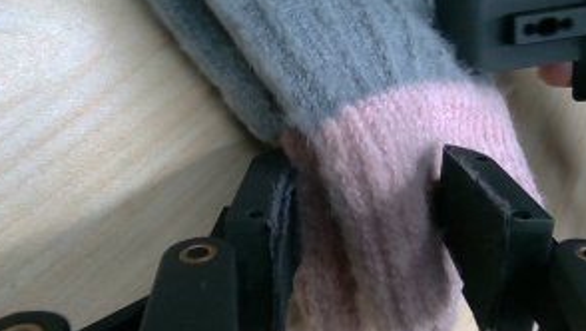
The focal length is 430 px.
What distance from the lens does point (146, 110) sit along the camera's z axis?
0.326 feet

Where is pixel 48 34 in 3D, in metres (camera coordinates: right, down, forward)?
(-0.050, -0.027, 0.092)

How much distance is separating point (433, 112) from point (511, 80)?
0.370ft

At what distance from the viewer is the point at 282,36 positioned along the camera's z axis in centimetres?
9.9

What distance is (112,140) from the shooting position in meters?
0.094

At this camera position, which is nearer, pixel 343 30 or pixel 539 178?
pixel 343 30

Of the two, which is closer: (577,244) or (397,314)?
(577,244)

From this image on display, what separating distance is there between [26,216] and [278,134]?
52mm

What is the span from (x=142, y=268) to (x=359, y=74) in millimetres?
64

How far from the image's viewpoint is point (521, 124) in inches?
7.60

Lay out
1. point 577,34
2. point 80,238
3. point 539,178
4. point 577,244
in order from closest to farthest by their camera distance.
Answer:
point 577,244 < point 80,238 < point 577,34 < point 539,178

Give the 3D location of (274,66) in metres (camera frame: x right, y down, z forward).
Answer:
(-0.004, -0.022, 0.099)

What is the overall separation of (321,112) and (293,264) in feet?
0.114

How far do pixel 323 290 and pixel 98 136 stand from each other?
57 mm

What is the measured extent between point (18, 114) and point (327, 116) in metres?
0.061

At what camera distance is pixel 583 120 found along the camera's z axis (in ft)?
0.768

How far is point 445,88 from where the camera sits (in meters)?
0.116

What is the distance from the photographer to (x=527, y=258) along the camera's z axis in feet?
0.217

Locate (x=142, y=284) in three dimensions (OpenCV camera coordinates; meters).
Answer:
(-0.030, 0.024, 0.091)

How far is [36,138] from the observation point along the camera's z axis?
0.285 ft

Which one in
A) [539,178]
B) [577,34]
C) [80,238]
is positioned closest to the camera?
[80,238]

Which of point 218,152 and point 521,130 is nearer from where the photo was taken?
point 218,152

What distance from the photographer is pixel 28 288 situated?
0.265ft
